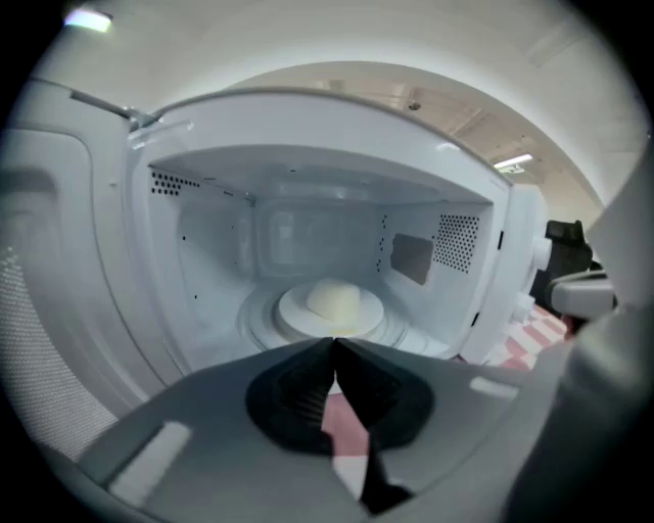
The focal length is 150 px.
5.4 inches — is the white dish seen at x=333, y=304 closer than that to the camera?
No.

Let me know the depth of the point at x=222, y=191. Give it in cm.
Depth: 16.1 centimetres.

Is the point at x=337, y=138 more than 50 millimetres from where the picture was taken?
Yes.

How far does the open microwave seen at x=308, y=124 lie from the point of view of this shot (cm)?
6.5 centimetres, roughly.

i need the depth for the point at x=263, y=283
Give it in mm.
Depth: 307 millimetres.

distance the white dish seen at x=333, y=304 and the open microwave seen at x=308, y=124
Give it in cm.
Around 18.8 centimetres, point to point.

